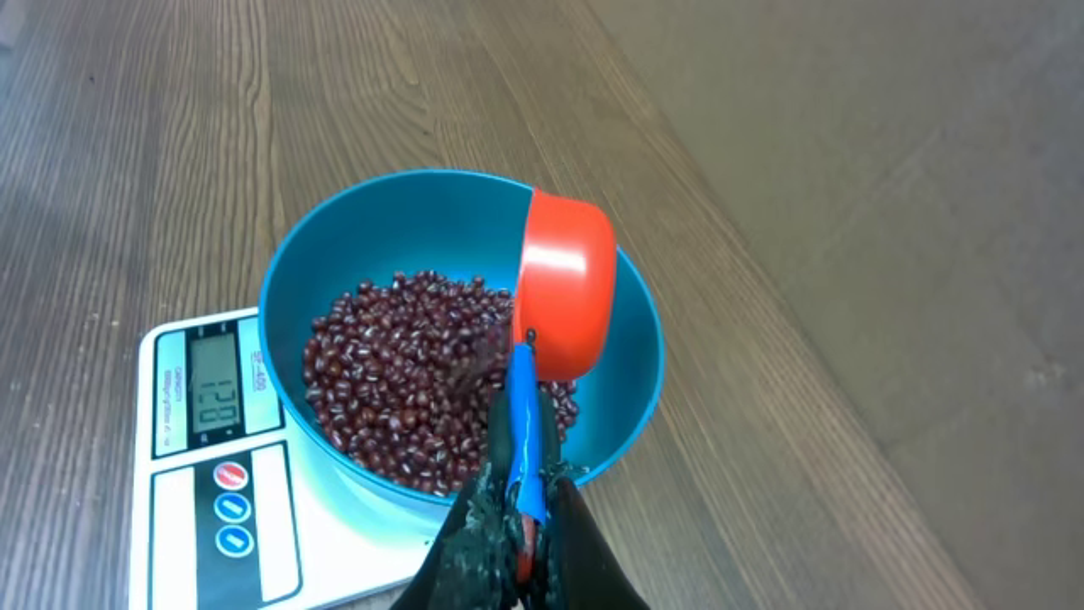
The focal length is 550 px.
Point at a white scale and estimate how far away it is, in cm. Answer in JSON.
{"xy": [265, 534], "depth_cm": 23.2}
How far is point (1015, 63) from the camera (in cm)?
29.9
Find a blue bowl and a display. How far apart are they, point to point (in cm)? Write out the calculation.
Blue bowl: pixel (427, 219), depth ≈ 28.6 cm
Display: pixel (215, 397), depth ≈ 26.4 cm
Offset in the image plane ≈ 13.3 cm
Depth offset = 28.6 - 26.4 = 2.2 cm
Straight-line distance = √(offset in the image plane² + depth offset²) = √(13.3² + 2.2²) = 13.5 cm
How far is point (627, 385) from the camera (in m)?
0.252
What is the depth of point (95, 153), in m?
0.350
